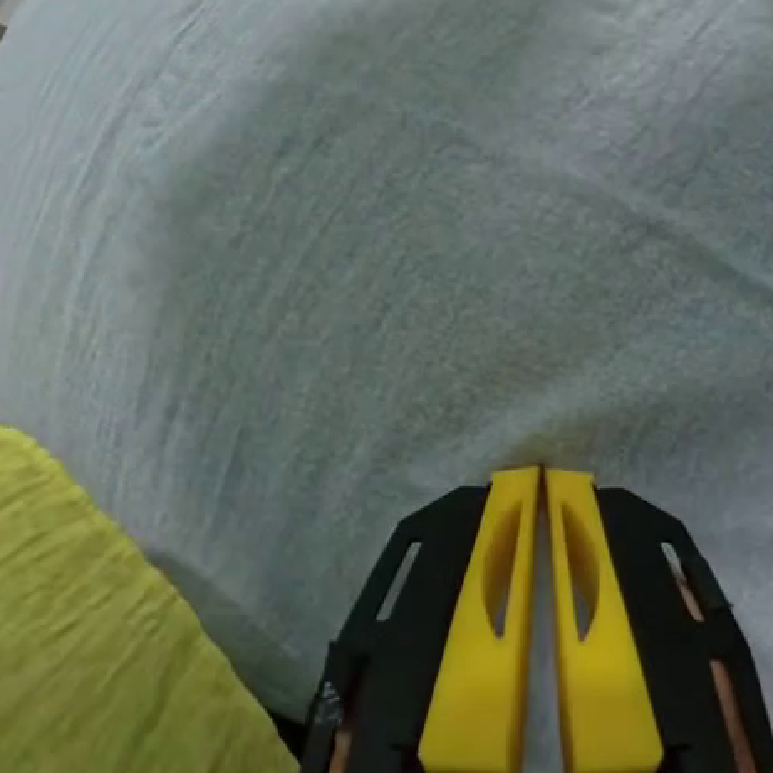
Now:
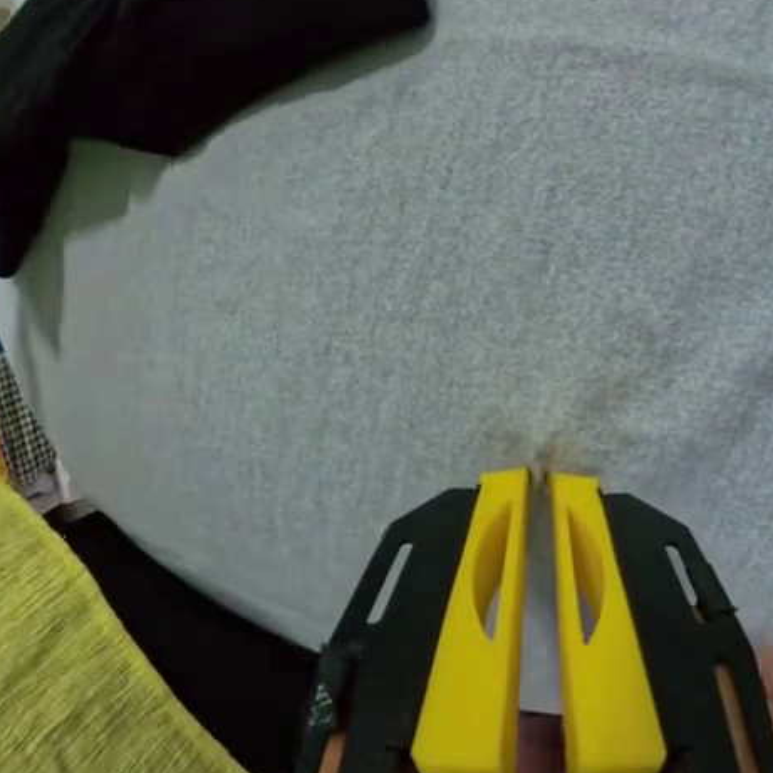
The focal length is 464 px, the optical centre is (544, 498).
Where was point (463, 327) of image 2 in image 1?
[303, 357]
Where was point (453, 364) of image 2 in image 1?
[287, 387]
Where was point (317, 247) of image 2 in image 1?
[214, 253]
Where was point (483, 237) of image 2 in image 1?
[338, 285]
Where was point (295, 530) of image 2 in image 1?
[133, 497]
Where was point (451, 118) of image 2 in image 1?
[347, 175]
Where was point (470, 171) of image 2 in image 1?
[345, 226]
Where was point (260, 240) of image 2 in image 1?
[174, 231]
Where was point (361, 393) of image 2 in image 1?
[211, 390]
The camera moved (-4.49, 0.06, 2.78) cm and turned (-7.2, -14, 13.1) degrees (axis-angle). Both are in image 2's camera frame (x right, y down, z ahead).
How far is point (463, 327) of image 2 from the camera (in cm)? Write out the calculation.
Same point in image 1: (303, 357)
Lens distortion: too large to triangulate
Depth by eye: about 18.0 cm
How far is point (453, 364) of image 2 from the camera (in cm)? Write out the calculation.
Same point in image 1: (287, 387)
Lens distortion: too large to triangulate
Depth by eye: about 18.7 cm
